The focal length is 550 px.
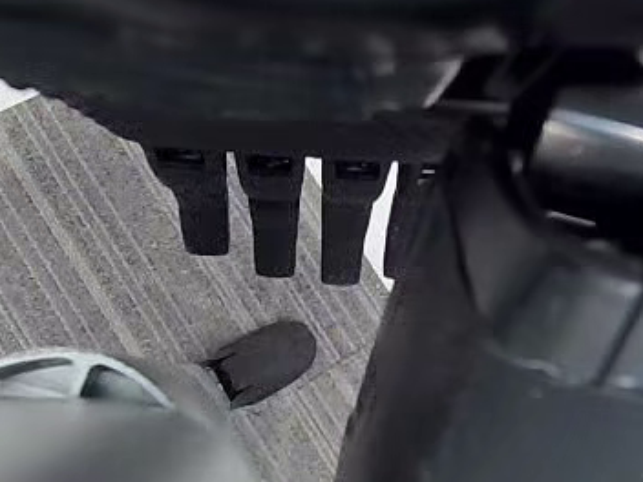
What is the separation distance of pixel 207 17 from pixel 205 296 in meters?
0.61

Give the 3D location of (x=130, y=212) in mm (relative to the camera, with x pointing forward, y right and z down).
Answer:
(650, -219, -31)

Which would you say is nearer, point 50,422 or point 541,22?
point 541,22

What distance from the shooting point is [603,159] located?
1.71 inches

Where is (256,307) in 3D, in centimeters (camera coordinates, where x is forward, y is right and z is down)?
(63.6, -7.5, 7.8)

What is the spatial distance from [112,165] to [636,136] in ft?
2.23

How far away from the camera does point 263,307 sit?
2.090ft

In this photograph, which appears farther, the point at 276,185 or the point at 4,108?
the point at 4,108

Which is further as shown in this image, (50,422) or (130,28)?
(50,422)

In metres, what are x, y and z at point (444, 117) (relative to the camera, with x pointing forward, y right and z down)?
(0.058, 0.013, -0.013)

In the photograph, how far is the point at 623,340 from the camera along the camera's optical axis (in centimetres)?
4.1

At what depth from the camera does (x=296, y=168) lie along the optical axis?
0.12 metres

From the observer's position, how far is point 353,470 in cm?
6.6

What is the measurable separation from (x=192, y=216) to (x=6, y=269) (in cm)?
56.9

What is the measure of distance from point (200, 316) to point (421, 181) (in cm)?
55.3

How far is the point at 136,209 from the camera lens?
65.1cm

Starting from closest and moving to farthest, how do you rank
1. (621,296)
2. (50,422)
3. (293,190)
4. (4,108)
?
(621,296)
(50,422)
(293,190)
(4,108)

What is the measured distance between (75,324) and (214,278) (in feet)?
0.51

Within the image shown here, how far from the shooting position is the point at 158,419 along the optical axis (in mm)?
109

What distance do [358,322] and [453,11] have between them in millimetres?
613

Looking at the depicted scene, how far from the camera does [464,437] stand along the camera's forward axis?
0.05 m

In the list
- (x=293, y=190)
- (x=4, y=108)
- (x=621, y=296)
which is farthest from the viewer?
(x=4, y=108)

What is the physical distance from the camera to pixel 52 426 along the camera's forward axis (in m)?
0.10
